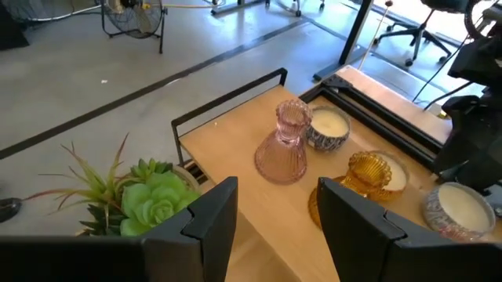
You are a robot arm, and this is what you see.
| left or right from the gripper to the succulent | Left. |
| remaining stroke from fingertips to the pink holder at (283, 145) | 17.9 cm. |
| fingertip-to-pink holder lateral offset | 2.4 cm right. |
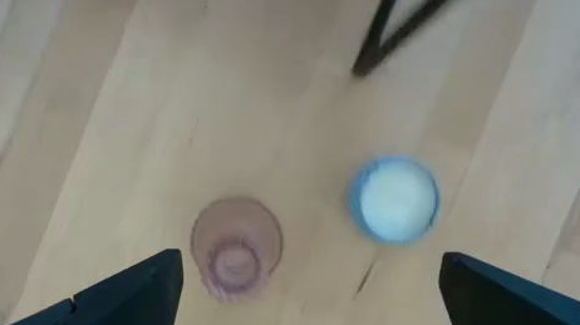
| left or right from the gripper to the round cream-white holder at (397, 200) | Right. |
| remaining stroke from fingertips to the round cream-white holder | 17.8 cm. |
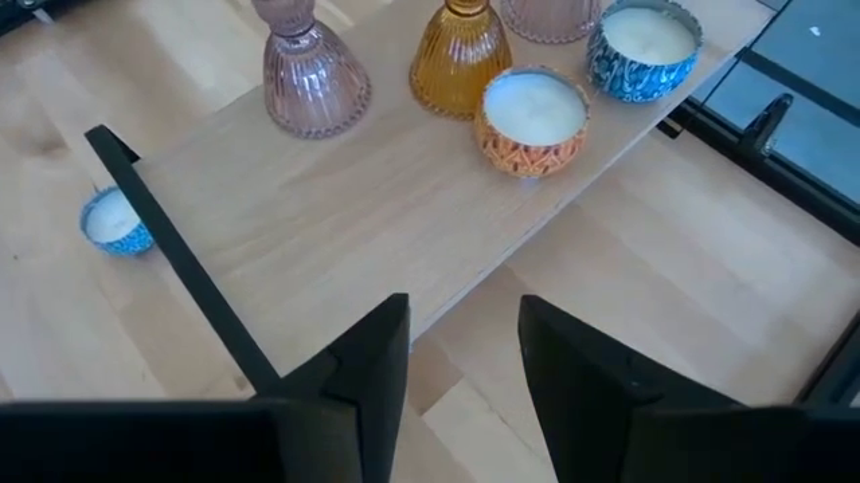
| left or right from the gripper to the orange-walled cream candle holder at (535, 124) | Right. |
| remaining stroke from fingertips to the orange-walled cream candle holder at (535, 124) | 14.4 cm. |
